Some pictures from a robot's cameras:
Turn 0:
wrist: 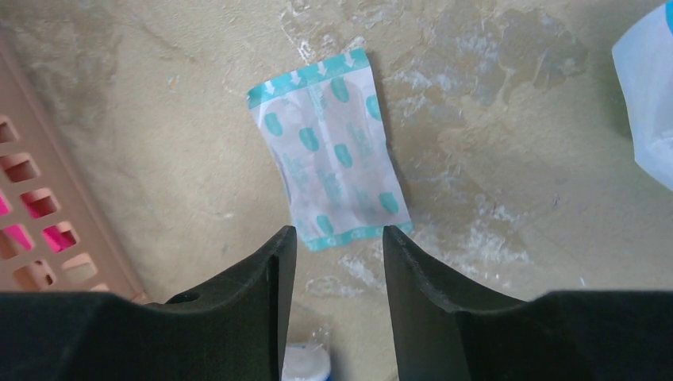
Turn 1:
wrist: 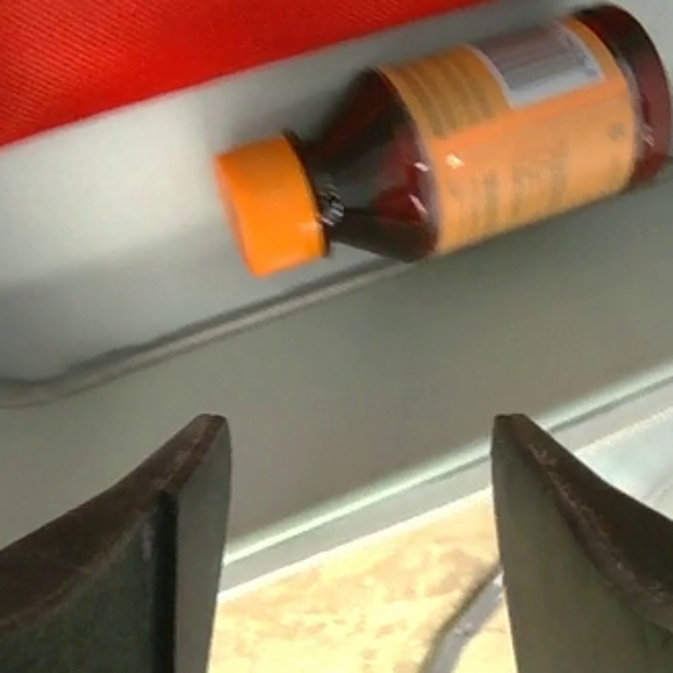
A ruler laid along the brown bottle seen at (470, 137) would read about 10.0 centimeters.
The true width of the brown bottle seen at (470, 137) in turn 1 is 4.1 centimeters.
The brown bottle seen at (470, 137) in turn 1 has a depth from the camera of 18.2 centimeters.
